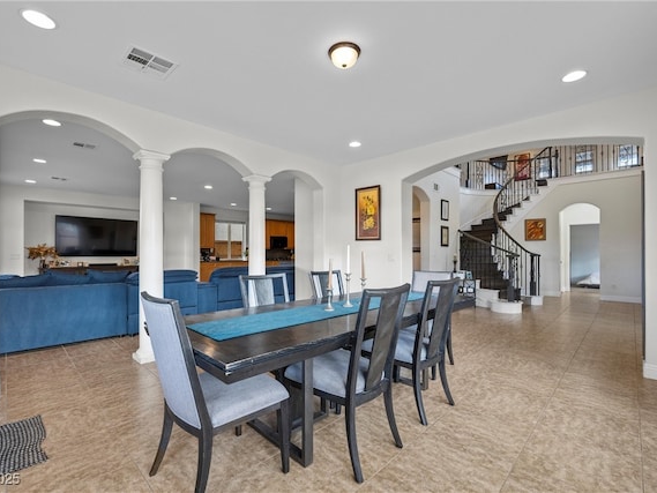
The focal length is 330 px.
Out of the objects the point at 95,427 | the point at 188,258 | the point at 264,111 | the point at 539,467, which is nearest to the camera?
the point at 539,467

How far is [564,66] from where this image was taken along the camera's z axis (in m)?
2.61

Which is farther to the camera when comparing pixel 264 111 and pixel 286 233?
pixel 286 233

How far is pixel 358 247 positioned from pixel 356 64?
3.18 m

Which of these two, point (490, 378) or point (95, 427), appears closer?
point (95, 427)

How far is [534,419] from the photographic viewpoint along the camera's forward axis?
2238 mm

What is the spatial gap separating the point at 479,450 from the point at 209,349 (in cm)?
164

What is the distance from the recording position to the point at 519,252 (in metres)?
8.19

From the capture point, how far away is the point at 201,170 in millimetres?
5883

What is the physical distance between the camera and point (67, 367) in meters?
3.16

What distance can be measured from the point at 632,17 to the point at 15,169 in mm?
8086

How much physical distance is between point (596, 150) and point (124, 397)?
1057cm

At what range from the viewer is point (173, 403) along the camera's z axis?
5.14 feet

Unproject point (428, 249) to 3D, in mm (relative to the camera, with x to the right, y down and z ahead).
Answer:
(2275, 76, 7442)

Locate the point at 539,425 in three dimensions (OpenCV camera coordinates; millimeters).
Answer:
(1389, 1177, 2166)

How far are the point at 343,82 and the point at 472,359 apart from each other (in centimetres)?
302

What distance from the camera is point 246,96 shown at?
10.1ft

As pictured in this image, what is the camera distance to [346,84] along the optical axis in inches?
113

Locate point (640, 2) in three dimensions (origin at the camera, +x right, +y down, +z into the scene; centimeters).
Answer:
(183, -143, 194)

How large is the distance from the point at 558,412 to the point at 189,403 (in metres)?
2.47

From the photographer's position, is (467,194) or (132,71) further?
(467,194)

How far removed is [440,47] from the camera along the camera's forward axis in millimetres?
2350

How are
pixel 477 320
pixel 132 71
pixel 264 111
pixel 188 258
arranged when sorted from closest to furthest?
pixel 132 71 → pixel 264 111 → pixel 477 320 → pixel 188 258
